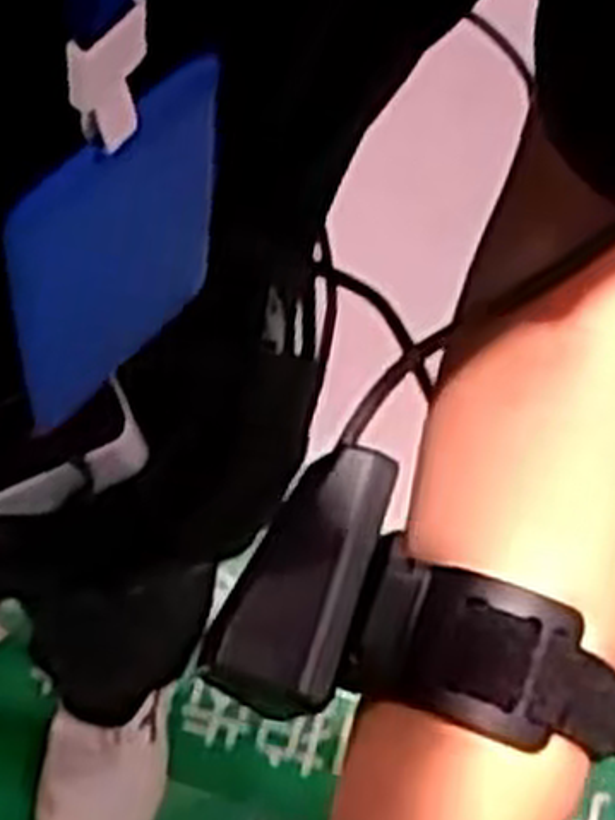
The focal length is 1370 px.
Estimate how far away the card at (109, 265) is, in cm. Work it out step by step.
Edge pixels: (214, 57), (40, 431)
True size ≈ 10.1 cm
Size in the image = √((214 − 40)² + (431 − 57)²) = 412 px
Depth = focal length × true size ÷ size in the image = 1370 × 10.1 ÷ 412 = 33.6 cm
